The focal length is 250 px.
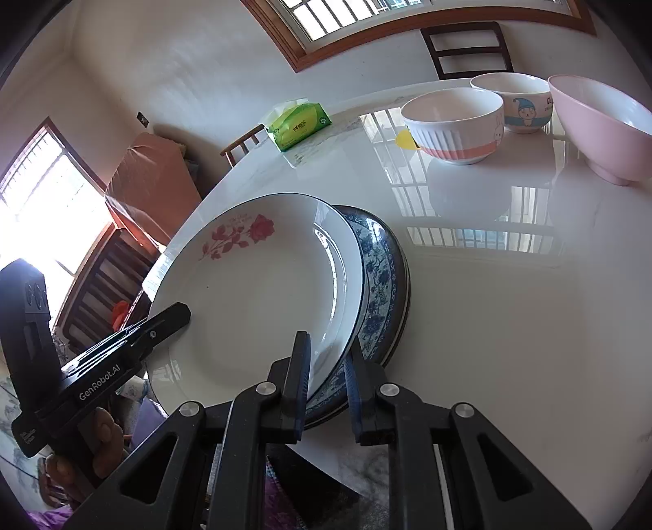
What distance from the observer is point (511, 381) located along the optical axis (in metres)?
0.098

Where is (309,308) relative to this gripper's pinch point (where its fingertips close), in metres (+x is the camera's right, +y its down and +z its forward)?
(-0.010, -0.017, 0.025)

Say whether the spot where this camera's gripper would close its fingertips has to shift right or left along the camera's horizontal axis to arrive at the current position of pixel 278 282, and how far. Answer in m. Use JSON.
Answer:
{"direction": "left", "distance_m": 0.033}

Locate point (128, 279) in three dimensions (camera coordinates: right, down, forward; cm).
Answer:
(-208.2, 3.8, 207.0)

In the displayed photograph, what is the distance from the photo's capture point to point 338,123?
45.8 cm

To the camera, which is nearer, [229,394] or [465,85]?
[229,394]

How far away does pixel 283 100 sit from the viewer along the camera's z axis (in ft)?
3.861

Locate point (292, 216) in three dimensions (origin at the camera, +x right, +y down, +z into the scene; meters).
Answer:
(-0.022, -0.042, 0.172)

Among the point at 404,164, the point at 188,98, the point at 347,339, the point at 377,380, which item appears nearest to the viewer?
the point at 377,380

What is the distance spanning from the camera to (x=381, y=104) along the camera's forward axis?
1.392ft

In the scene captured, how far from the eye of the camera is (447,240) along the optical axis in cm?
17.3

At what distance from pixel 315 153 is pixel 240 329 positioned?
1.139 ft

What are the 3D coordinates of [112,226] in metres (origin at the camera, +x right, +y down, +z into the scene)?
(-2.278, -0.539, 1.926)

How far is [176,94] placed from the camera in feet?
4.352

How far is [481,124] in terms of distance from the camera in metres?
0.140

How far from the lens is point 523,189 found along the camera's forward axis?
0.157m

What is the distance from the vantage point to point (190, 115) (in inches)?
59.63

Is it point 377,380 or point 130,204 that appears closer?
point 377,380

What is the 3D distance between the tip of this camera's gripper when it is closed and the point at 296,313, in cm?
3.6

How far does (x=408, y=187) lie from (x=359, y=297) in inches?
6.47

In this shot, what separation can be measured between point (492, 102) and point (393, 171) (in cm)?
14.4

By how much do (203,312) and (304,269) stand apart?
0.297ft

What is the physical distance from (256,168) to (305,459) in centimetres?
55.4

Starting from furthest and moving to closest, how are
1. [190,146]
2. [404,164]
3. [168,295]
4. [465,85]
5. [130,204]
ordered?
[190,146], [130,204], [465,85], [404,164], [168,295]

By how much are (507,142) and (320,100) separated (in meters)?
1.209

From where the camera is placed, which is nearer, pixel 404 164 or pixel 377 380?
pixel 377 380

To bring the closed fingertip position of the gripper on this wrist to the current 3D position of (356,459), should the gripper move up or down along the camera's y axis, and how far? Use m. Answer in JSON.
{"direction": "down", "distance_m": 0.069}
